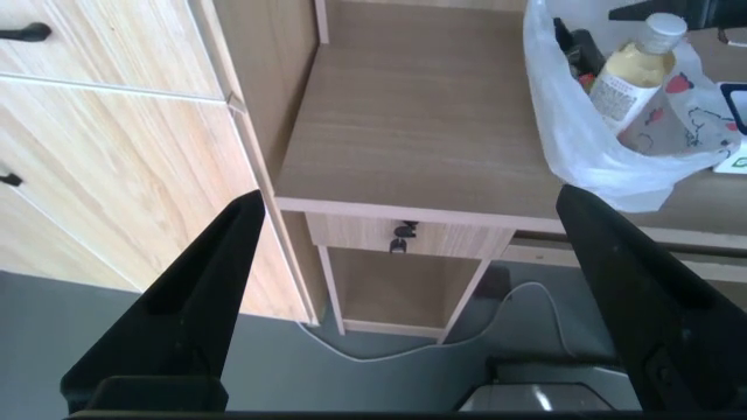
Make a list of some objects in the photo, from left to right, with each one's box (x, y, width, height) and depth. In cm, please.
1. wooden cabinet: [0, 0, 223, 98]; 35.2 cm
2. wooden cabinet: [0, 184, 137, 106]; 87.1 cm
3. white plastic bag: [523, 0, 216, 212]; 39.3 cm
4. plastic bottle: [589, 13, 98, 122]; 40.9 cm

